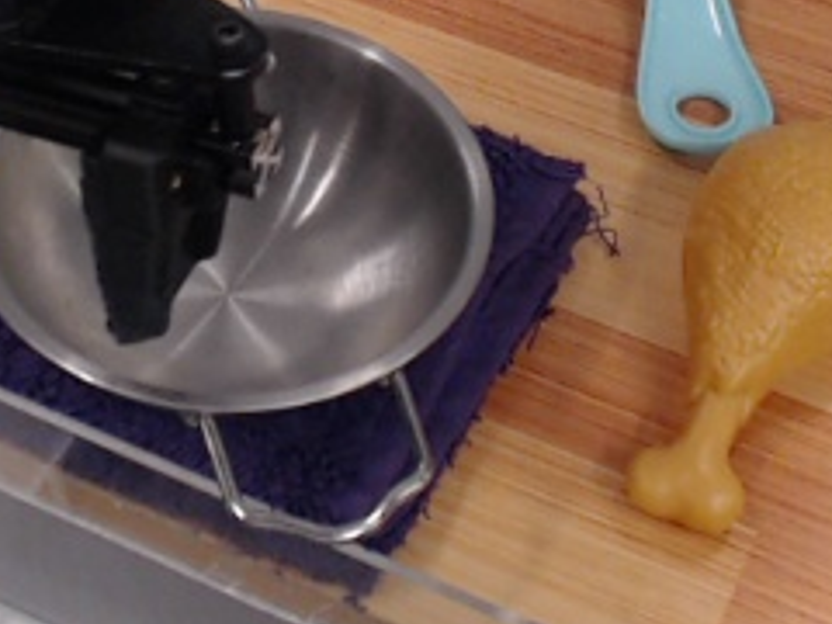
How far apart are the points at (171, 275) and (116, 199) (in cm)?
2.0
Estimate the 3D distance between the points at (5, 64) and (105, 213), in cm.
3.1
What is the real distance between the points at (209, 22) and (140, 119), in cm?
2.0
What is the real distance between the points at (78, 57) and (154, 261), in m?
0.04
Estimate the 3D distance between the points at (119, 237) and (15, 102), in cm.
2.8
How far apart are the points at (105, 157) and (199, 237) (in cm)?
4.6
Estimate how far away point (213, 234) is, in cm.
37.0
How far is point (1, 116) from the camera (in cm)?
35.0
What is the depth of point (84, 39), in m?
0.33
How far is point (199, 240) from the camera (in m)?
0.37
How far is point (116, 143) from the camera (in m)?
0.33
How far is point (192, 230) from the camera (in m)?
0.37
